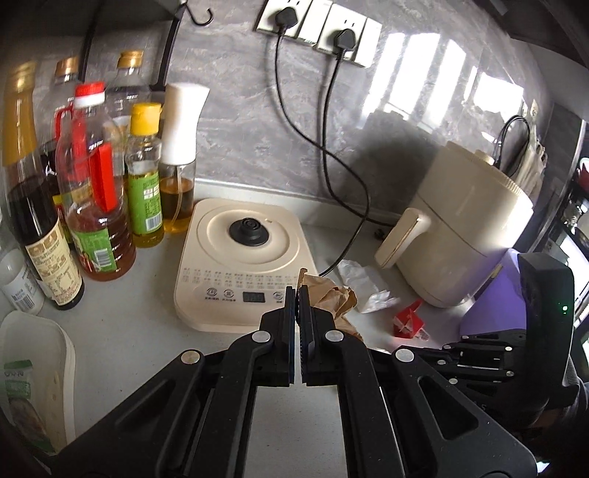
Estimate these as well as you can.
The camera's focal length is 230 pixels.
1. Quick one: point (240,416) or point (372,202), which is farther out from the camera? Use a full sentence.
For point (372,202) versus point (240,416), the deeper object is point (372,202).
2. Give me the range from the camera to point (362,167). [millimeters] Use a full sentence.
The camera is separated from point (362,167) by 389 mm.
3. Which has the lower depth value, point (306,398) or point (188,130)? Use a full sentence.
Of point (306,398) and point (188,130), the camera is closer to point (306,398).
